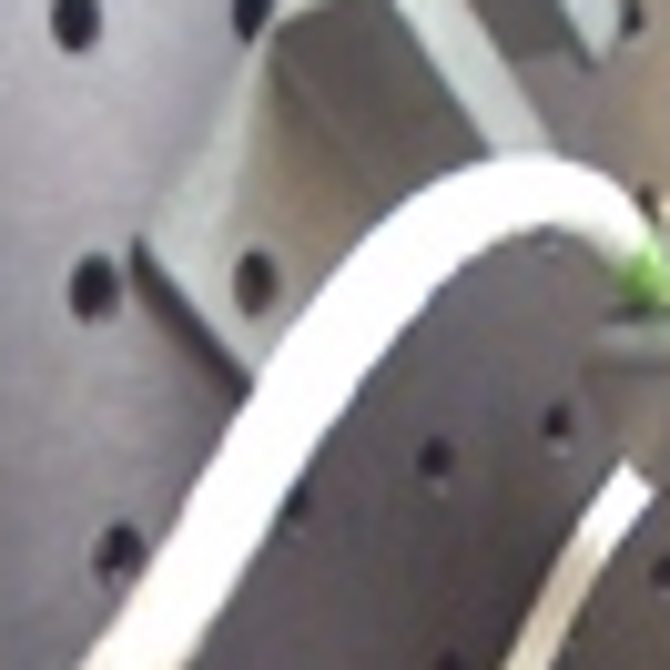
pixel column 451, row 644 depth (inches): 6
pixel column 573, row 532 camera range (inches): 7
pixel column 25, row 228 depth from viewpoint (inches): 5
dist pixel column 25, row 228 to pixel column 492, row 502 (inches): 3
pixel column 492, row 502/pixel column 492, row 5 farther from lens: pixel column 492, row 502
